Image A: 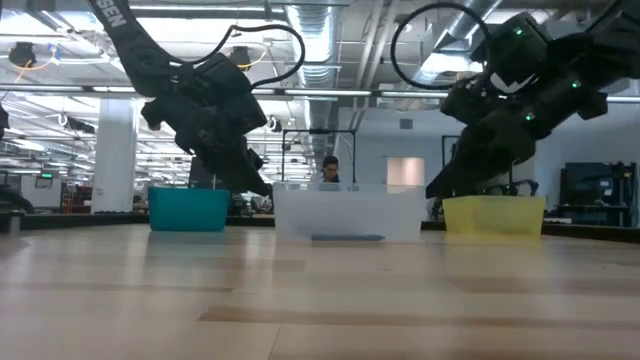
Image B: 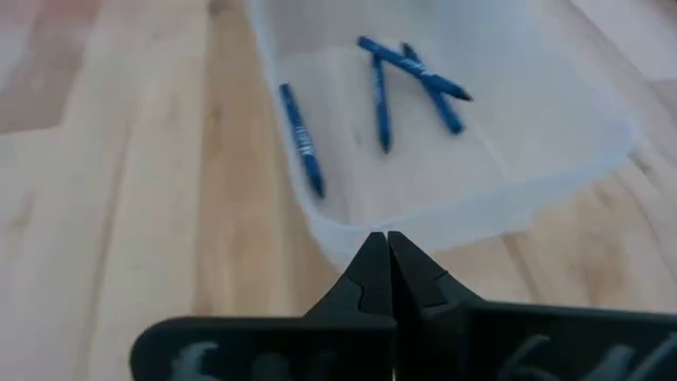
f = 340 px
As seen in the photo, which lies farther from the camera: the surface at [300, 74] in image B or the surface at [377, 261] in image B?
The surface at [300, 74] in image B.
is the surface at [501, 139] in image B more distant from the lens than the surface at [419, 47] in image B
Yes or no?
No.
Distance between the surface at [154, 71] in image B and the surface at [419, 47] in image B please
About 0.193 meters.
